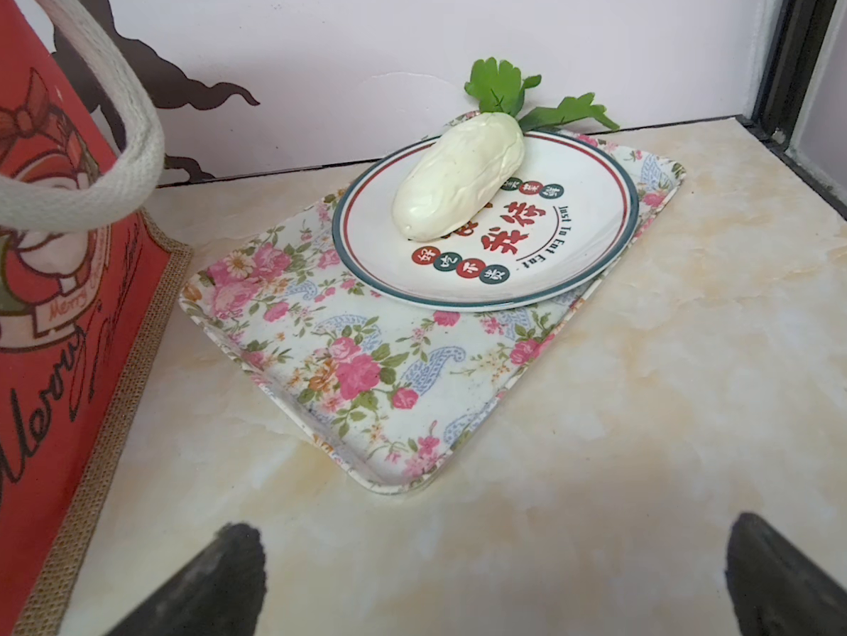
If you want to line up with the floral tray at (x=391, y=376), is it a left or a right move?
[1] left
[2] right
[1]
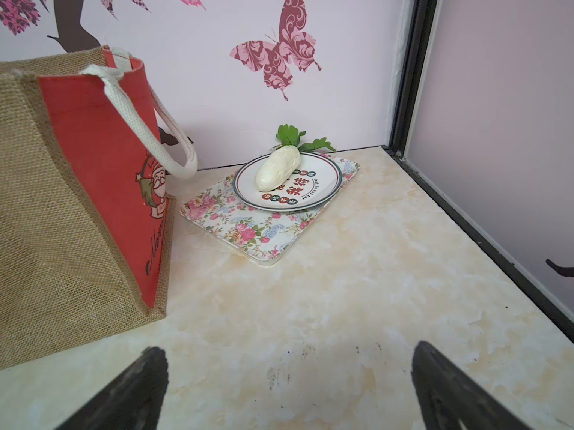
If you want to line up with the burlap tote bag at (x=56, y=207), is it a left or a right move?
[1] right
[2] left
[2]
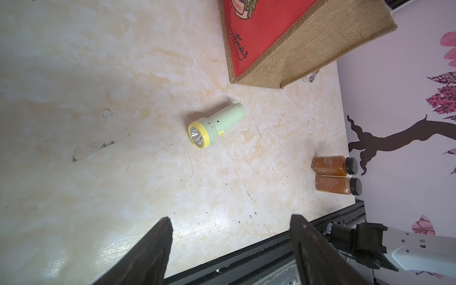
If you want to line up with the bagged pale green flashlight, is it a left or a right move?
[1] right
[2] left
[2]
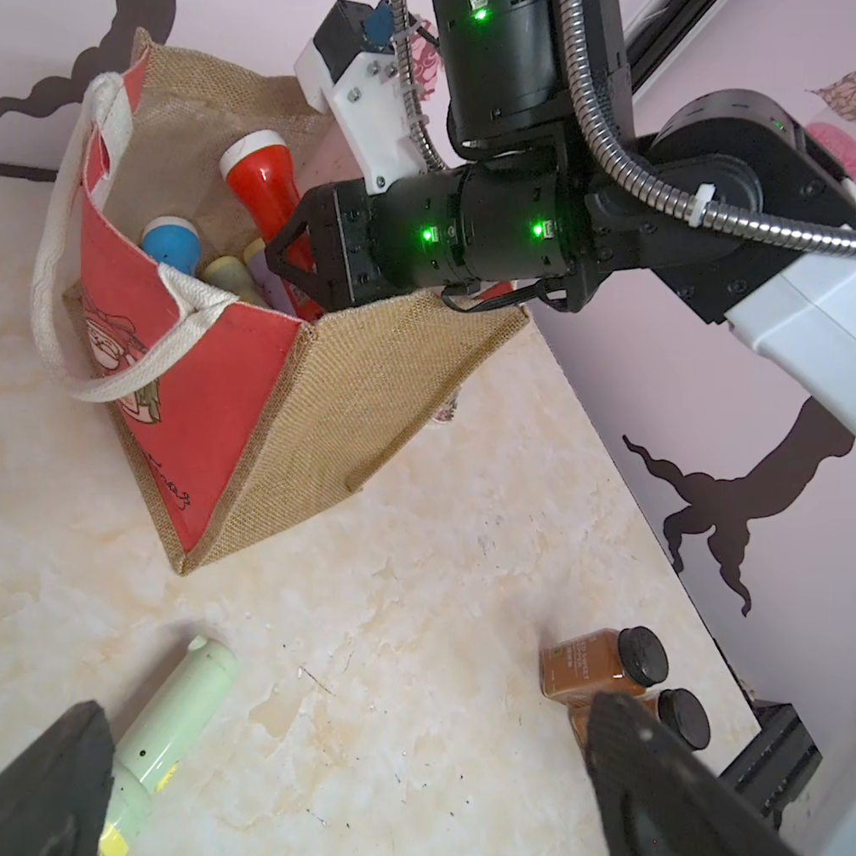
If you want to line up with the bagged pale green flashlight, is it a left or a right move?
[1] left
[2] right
[1]
